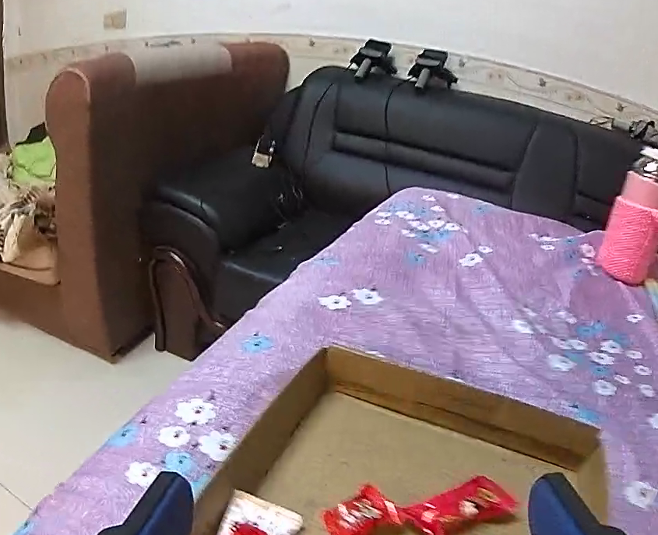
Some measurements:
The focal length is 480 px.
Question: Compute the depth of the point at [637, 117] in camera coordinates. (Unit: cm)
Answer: Roughly 140.5 cm.

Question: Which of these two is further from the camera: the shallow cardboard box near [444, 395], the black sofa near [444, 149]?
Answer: The black sofa is further.

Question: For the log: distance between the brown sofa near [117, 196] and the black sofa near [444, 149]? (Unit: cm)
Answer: Looks like 100.1 cm.

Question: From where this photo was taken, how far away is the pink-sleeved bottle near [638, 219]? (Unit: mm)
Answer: Depth: 529 mm.

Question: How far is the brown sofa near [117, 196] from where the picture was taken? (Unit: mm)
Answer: The brown sofa near [117, 196] sits about 1238 mm away.

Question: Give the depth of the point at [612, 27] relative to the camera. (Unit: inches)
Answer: Depth: 52.1 in.

